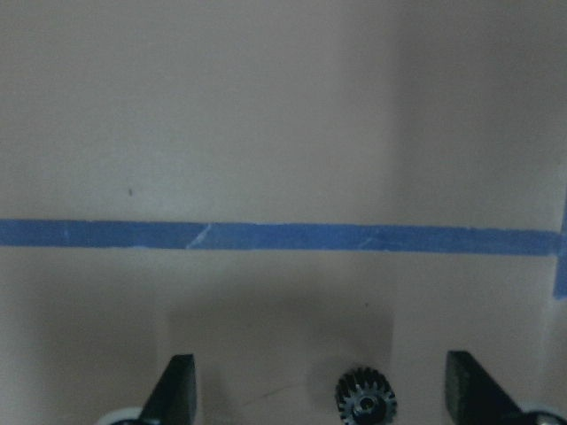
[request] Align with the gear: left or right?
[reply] Right.
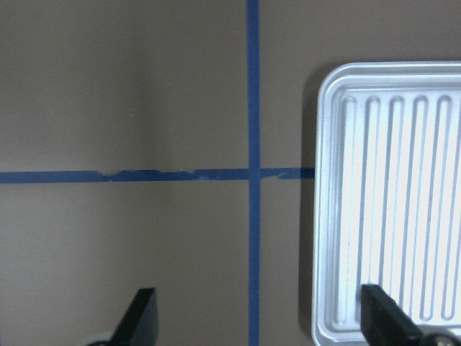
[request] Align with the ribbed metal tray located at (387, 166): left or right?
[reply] Right.
